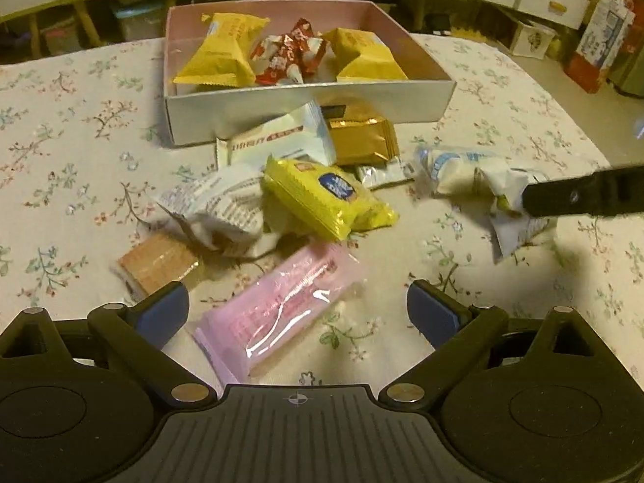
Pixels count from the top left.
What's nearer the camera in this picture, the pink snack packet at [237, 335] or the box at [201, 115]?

the pink snack packet

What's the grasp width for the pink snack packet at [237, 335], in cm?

3.5 cm

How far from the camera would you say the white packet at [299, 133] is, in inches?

10.5 in

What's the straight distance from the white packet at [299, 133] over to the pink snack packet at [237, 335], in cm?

15.2 cm

